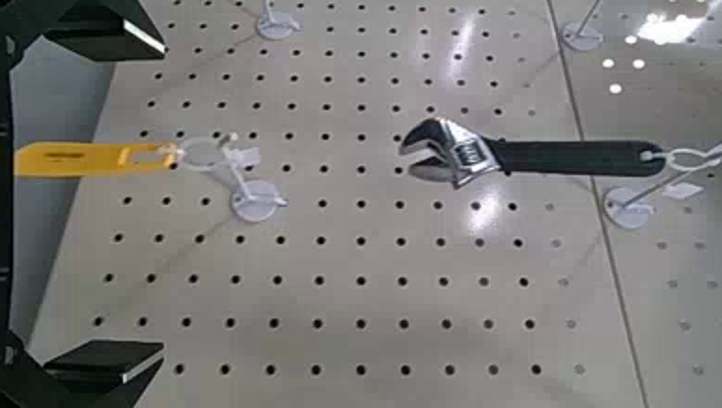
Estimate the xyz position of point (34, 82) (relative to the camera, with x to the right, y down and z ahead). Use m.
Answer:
(-0.303, -0.113, 0.368)

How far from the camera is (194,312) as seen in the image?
0.268 m

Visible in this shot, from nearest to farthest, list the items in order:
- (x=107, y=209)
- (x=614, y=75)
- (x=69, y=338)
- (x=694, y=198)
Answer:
1. (x=69, y=338)
2. (x=107, y=209)
3. (x=694, y=198)
4. (x=614, y=75)

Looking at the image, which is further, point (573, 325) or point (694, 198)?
point (694, 198)

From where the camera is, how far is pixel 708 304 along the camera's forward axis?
11.31 inches

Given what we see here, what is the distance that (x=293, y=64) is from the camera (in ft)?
1.151

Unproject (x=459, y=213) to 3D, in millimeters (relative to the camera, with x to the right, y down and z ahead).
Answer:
(74, 7, 304)

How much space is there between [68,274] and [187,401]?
122 millimetres

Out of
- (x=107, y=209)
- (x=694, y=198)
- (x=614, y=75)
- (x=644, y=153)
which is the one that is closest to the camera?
(x=644, y=153)

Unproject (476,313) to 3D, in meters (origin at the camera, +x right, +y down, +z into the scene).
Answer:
(0.079, 0.075, 0.277)

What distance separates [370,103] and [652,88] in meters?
0.254

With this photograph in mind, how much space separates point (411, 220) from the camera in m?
0.300

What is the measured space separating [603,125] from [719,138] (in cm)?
9.8

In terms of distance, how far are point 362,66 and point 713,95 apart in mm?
314

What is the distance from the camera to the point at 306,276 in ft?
0.921

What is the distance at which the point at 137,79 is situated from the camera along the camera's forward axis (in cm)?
33.8

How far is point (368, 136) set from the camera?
325 mm

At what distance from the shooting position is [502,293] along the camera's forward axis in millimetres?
283

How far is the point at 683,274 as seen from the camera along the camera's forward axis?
0.295m

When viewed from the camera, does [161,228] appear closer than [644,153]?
No

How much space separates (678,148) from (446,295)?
0.787 feet

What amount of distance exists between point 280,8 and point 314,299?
0.895 feet

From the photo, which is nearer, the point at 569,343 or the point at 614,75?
the point at 569,343
